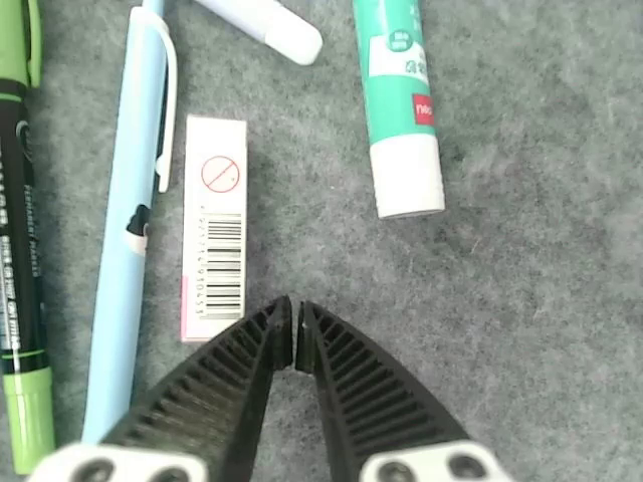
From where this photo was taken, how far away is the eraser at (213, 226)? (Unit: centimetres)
approximately 11.7 cm
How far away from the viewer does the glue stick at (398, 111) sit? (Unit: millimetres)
approximately 128 mm
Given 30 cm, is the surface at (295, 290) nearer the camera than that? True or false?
true
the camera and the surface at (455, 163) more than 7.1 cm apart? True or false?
true
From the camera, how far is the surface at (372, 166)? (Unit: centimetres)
approximately 14.3 cm
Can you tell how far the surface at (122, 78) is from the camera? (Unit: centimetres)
approximately 13.1 cm
